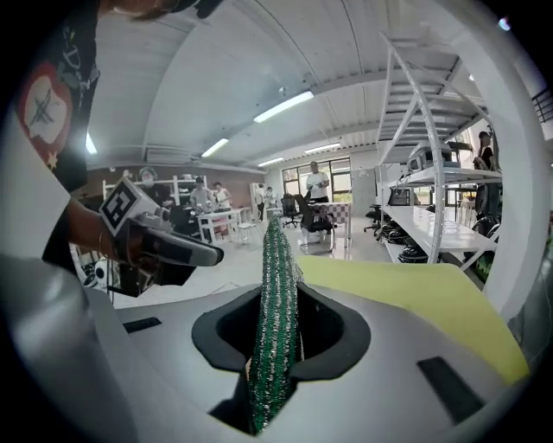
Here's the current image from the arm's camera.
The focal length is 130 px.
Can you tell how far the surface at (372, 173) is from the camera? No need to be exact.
about 167 in
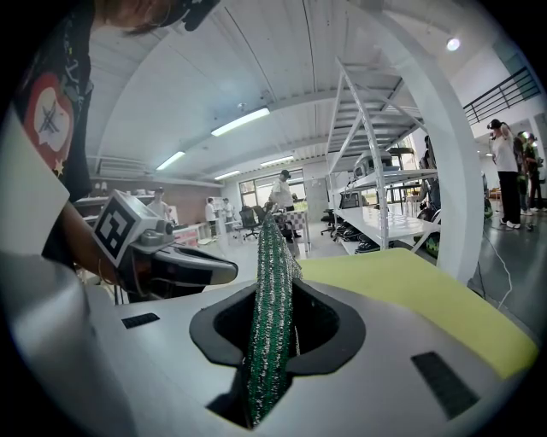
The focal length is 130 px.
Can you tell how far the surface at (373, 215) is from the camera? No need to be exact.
about 56 in
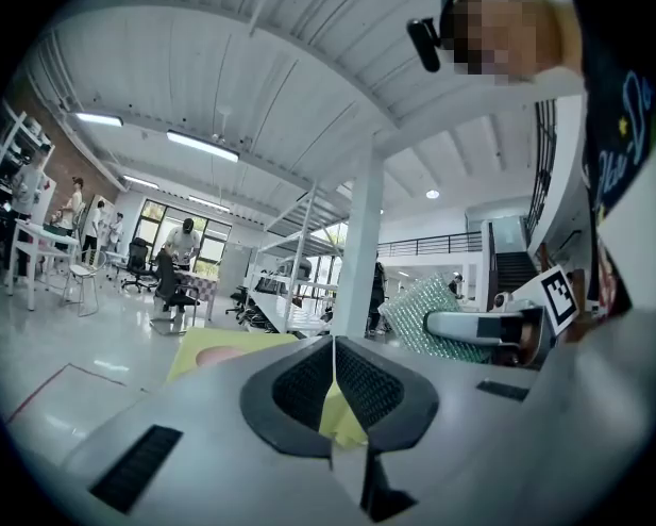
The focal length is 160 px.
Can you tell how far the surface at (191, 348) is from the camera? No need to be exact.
about 19 in
